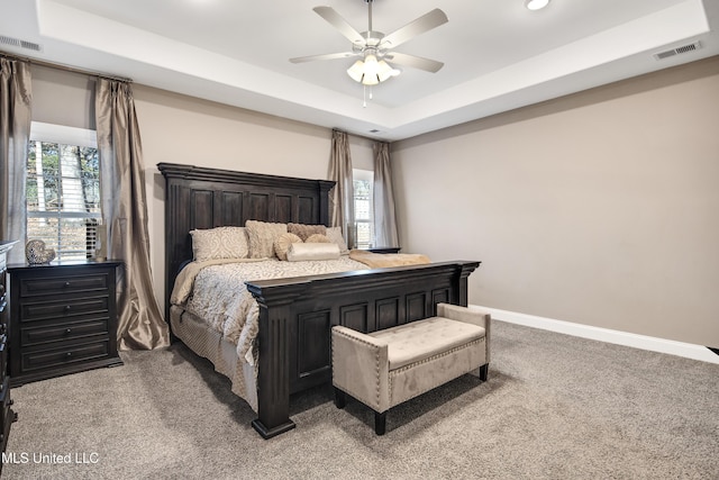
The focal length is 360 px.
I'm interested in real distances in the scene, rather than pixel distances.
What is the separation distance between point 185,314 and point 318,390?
1.62 metres

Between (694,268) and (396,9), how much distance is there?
3657 millimetres

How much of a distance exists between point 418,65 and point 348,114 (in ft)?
6.66

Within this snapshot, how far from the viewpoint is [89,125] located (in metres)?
3.50

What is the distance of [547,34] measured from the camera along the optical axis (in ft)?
11.1

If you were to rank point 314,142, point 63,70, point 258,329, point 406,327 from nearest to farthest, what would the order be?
1. point 258,329
2. point 406,327
3. point 63,70
4. point 314,142

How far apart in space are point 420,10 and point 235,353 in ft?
10.1

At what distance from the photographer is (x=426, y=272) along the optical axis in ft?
9.68

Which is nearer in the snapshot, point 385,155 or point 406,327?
point 406,327

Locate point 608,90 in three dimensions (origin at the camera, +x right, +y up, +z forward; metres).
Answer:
(2.71, 1.63, 3.88)

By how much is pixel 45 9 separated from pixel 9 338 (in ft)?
8.51

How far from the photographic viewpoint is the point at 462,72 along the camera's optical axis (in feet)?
13.8

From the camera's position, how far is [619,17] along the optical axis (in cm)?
313

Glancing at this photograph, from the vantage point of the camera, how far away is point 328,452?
1.88 meters

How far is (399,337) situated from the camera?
2.44 meters

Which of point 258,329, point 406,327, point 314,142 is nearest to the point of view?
point 258,329

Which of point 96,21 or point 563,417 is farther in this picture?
point 96,21

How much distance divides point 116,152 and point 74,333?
1718mm

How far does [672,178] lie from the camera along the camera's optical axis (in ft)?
11.5

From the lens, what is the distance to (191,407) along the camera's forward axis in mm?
2361

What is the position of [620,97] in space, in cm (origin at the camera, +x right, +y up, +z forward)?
(279, 152, 380)

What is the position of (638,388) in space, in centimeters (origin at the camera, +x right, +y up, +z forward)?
(209, -111, 267)

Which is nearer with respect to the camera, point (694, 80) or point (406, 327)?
point (406, 327)
